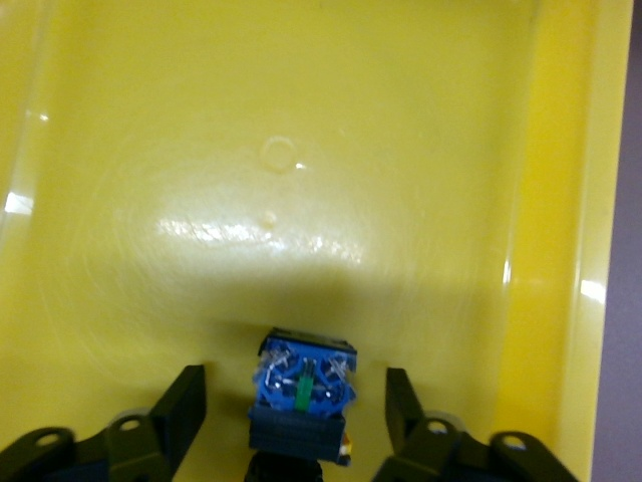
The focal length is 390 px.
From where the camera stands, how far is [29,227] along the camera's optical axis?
0.515 ft

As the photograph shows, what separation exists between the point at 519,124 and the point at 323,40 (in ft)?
0.32

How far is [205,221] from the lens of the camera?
163 mm

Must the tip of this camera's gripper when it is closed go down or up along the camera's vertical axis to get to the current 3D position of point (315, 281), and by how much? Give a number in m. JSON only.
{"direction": "up", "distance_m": 0.043}

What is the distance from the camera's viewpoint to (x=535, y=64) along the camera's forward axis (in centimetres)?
17.9

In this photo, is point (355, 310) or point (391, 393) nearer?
point (391, 393)

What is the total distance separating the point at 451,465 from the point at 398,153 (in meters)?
0.12

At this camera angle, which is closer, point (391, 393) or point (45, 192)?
point (391, 393)

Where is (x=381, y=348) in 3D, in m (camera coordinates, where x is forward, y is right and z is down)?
(0.165, 0.025, 0.045)

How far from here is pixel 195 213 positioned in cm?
16.3

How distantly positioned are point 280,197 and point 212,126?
43 mm

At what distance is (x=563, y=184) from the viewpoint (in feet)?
0.53

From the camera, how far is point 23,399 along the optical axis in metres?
0.15

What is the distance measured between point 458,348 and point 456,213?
59 millimetres

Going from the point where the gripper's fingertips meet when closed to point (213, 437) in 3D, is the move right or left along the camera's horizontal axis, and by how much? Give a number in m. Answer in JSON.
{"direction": "left", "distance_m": 0.034}

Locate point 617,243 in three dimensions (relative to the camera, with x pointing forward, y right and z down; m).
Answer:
(0.180, 0.137, 0.000)

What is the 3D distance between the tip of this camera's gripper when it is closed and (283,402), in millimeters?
36

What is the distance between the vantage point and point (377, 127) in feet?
0.57

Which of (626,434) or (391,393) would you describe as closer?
(391,393)

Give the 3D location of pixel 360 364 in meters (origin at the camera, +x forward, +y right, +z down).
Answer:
(0.164, 0.016, 0.051)

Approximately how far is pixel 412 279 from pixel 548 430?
0.08 metres

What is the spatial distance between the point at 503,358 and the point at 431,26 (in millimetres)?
153

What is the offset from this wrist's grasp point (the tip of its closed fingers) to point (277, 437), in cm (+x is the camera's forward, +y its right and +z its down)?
(-3.8, -0.4, 0.4)

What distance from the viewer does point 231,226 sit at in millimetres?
164

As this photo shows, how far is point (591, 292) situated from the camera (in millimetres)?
149
